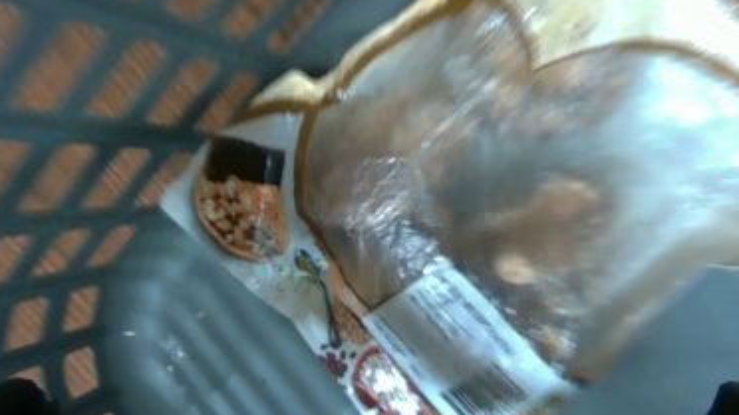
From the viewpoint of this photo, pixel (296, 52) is 0.21 m away.
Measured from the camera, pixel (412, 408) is 0.19 m away.
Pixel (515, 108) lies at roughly 0.18 m from the camera.
